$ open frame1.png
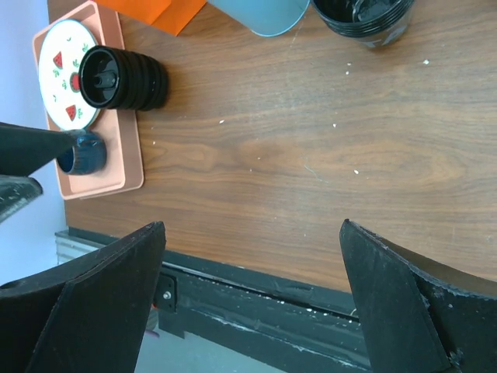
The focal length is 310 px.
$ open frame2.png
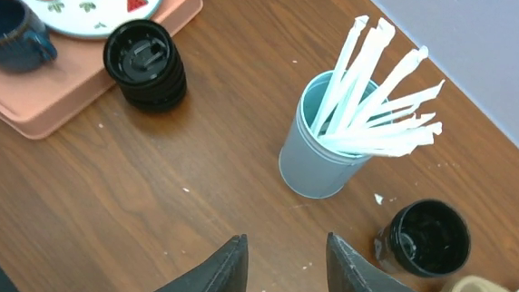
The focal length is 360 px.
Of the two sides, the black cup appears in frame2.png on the right.
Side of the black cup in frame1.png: left.
